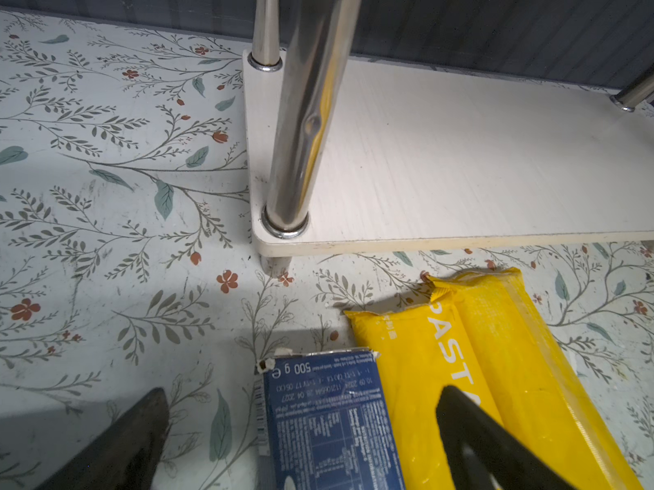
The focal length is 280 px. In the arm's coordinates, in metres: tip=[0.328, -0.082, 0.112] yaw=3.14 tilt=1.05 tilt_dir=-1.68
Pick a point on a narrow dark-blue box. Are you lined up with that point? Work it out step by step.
Narrow dark-blue box: pixel (325, 431)
Where the gripper would land if lowered straight down: (280, 411)
Gap right in the picture ~ 0.024 m
Gap up in the picture ~ -0.008 m
Picture right, in the arm's axes = (cos(yaw), sin(yaw)) = (cos(3.14), sin(3.14)) = (-1.000, 0.002)
Picture up, in the arm's axes = (-sin(yaw), cos(yaw)) = (-0.002, -1.000)
Move = gap right * picture right + gap up * picture up = 0.024 * (-1.000, 0.002) + (-0.008) * (-0.002, -1.000) = (-0.024, 0.008) m
Goal = tip + move = (0.328, -0.082) + (-0.024, 0.008) = (0.304, -0.074) m
Length of the move = sqrt((-0.024)**2 + 0.008**2) = 0.025 m
Lined up (within 0.02 m)? 0.025 >= 0.02, so no
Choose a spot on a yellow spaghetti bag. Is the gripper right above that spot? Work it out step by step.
Yellow spaghetti bag: pixel (552, 417)
Where the gripper would land if lowered straight down: (280, 411)
Gap right in the picture ~ 0.179 m
Gap up in the picture ~ -0.002 m
Picture right, in the arm's axes = (cos(yaw), sin(yaw)) = (cos(3.14), sin(3.14)) = (-1.000, 0.002)
Picture up, in the arm's axes = (-sin(yaw), cos(yaw)) = (-0.002, -1.000)
Move = gap right * picture right + gap up * picture up = 0.179 * (-1.000, 0.002) + (-0.002) * (-0.002, -1.000) = (-0.179, 0.002) m
Goal = tip + move = (0.328, -0.082) + (-0.179, 0.002) = (0.149, -0.080) m
Length of the move = sqrt((-0.179)**2 + 0.002**2) = 0.179 m
Lined up (within 0.02 m)? 0.179 >= 0.02, so no
